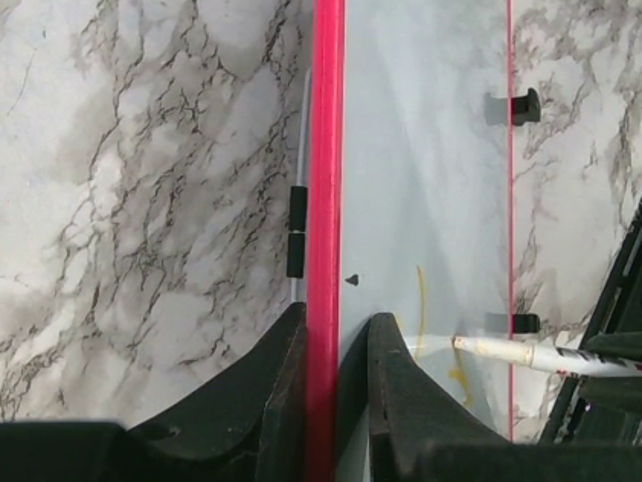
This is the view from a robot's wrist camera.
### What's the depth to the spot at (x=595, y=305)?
0.446 m

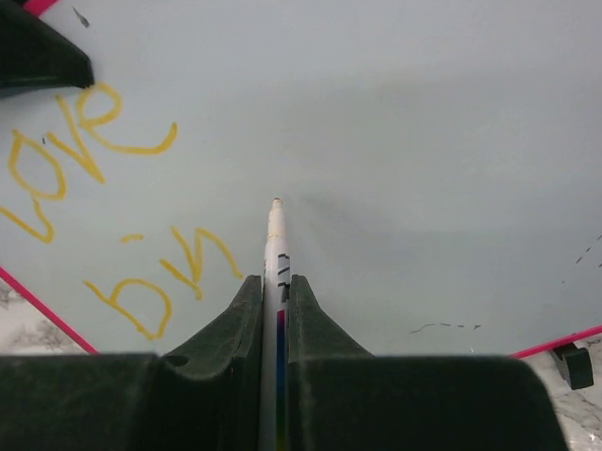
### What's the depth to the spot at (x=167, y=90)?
0.178 m

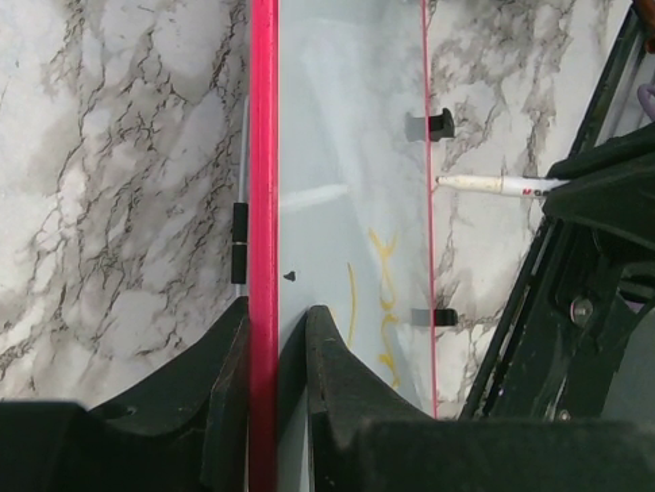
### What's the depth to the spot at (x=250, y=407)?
0.115 m

